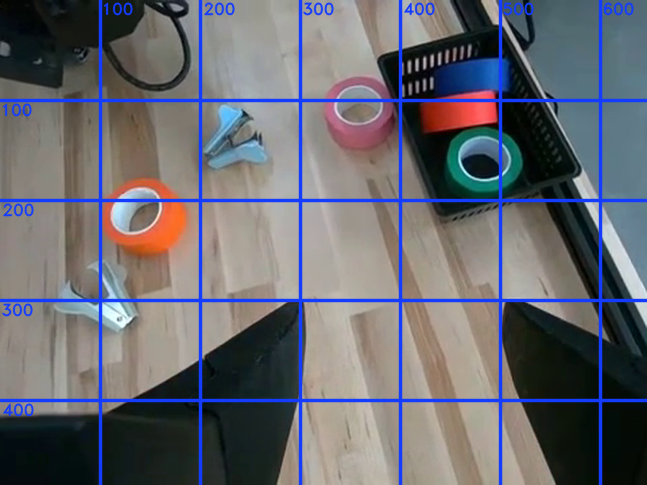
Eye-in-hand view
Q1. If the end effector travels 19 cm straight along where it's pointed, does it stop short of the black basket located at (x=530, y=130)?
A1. Yes.

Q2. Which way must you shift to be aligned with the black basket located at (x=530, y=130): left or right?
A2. Right.

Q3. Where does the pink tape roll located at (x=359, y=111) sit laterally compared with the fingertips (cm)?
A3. 2.0 cm left.

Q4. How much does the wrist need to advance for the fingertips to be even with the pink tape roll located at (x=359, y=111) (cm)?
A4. ~33.1 cm.

